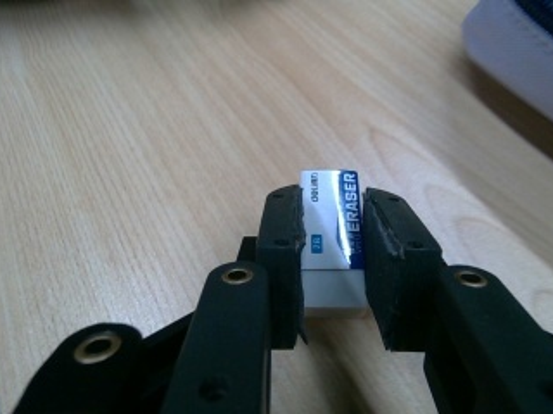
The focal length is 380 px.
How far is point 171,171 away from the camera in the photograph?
13.9cm

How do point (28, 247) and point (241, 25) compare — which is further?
point (241, 25)

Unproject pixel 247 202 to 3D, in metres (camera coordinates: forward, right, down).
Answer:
(0.129, -0.009, -0.001)

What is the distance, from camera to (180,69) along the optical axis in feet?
0.56

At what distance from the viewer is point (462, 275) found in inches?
2.64

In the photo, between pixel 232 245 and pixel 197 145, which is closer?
pixel 232 245

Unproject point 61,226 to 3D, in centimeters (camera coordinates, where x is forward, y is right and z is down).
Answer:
(13.1, -7.2, 0.7)

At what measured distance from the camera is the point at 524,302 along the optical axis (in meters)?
0.10

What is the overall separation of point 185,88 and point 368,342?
12.5 cm

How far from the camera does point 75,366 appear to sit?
0.06 metres

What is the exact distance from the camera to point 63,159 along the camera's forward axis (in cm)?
14.7

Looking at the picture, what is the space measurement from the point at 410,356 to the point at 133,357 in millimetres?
72

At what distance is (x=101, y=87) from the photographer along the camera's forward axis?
167 millimetres

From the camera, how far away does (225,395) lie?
0.05m

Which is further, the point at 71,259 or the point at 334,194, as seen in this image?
the point at 71,259

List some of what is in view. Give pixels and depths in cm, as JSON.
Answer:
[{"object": "white eraser", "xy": [332, 226], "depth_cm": 9.3}]

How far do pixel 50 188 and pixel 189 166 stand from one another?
0.163ft

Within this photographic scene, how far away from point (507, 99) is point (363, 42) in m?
0.07
